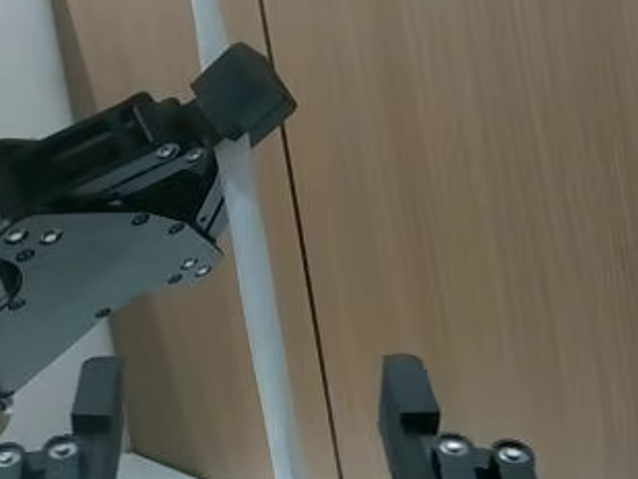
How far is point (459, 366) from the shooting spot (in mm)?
578

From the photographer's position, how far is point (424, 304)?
0.589 meters

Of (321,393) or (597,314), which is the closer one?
(597,314)

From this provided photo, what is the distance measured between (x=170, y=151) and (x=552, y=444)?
414mm

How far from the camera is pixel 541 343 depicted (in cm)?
52.6

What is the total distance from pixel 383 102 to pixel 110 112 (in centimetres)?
39.6

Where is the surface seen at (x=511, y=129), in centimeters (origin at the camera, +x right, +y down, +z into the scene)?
(11.3, -6.7, 50.7)

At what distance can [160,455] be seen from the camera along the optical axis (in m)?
0.923

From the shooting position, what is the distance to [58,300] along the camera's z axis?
8.76 inches

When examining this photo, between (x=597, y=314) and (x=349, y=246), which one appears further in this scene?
(x=349, y=246)

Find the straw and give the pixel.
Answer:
(259, 327)

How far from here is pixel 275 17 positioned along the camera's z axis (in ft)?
2.090

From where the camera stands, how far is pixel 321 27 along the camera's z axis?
0.604m

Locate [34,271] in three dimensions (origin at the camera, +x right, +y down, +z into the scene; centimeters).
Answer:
(-7.4, 0.8, 20.3)

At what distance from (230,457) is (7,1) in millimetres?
548

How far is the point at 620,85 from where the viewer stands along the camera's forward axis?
453mm

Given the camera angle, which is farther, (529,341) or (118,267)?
(529,341)

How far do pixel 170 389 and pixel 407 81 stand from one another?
476 mm
